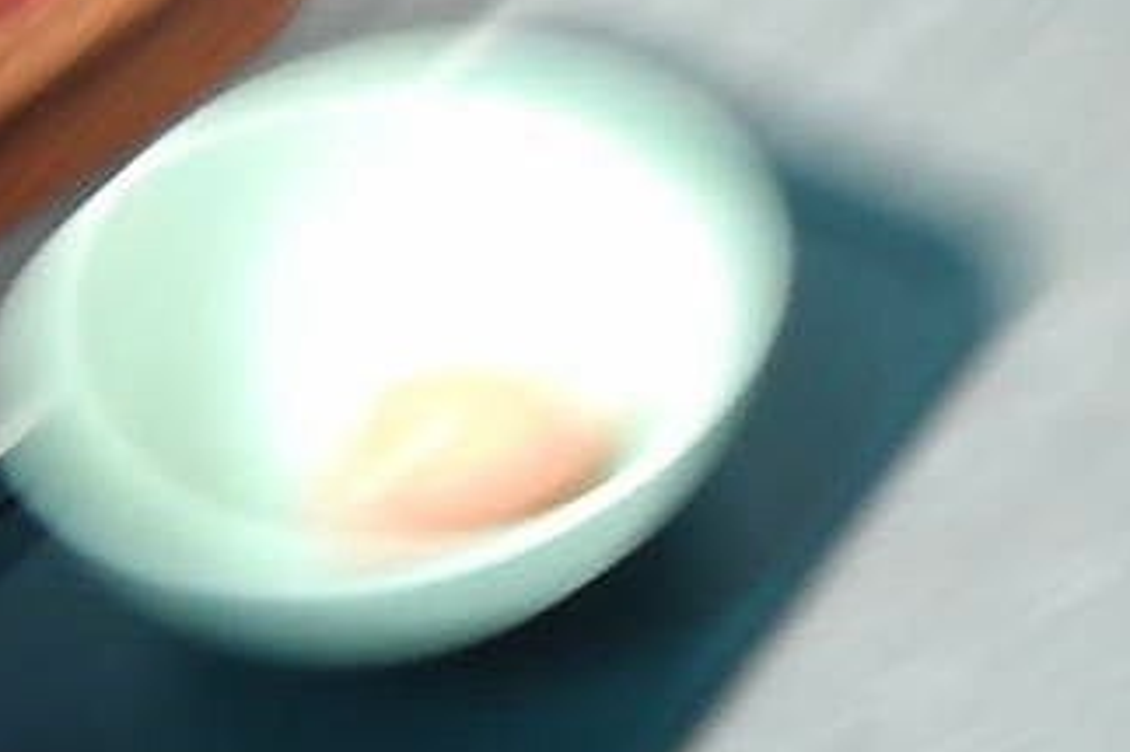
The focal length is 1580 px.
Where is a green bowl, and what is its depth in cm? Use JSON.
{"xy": [393, 208], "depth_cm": 34.3}
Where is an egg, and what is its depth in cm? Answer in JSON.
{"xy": [463, 452], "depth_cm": 34.1}
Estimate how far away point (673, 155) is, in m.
0.31
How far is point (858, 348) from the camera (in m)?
0.38
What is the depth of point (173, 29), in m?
0.40
